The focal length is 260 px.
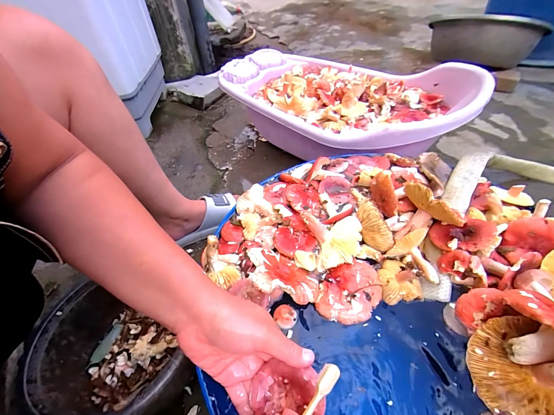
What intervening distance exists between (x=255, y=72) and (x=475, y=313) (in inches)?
36.02

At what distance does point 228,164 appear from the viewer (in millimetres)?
925

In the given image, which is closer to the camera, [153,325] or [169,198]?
[153,325]

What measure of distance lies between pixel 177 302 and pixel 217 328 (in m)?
0.05

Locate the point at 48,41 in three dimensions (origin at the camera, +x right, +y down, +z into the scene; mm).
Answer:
(-306, -223, 355)

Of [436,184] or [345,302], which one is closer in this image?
[345,302]

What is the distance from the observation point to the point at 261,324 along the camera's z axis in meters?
0.26

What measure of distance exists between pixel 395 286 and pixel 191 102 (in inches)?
46.52

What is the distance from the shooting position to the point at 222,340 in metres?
0.25

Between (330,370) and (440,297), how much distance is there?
21.2 cm

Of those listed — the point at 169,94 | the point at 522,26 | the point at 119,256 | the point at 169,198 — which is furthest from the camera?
the point at 169,94

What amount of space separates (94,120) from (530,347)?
64.2 cm

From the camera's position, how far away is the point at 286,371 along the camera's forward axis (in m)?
0.27

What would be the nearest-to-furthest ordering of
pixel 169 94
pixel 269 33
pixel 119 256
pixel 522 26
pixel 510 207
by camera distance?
pixel 119 256 < pixel 510 207 < pixel 522 26 < pixel 169 94 < pixel 269 33

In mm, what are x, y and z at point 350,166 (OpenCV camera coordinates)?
(152, -85, 546)

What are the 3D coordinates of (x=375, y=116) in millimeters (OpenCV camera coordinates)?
(284, -263, 766)

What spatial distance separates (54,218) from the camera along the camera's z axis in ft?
0.85

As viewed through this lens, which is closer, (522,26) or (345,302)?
(345,302)

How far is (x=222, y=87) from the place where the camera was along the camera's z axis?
88.8 cm

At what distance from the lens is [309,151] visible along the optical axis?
0.80m

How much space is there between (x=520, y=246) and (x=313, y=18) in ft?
7.55

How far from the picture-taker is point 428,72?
80.0cm

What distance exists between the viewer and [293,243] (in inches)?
16.93
